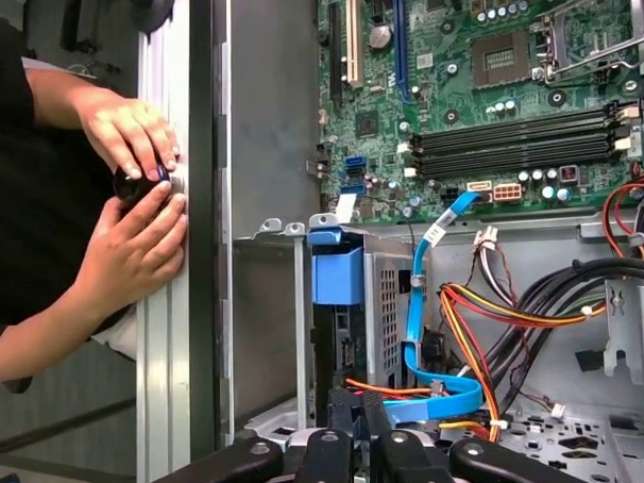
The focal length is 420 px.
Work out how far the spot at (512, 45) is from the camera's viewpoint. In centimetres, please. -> 31.3 centimetres.
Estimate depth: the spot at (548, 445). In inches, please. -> 10.0 inches.
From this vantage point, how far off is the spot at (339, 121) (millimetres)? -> 380 millimetres.
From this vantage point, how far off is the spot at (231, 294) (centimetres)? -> 23.9 centimetres.
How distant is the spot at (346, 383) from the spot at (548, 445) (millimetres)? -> 145 millimetres.
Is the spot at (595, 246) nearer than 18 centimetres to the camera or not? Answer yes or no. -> No.
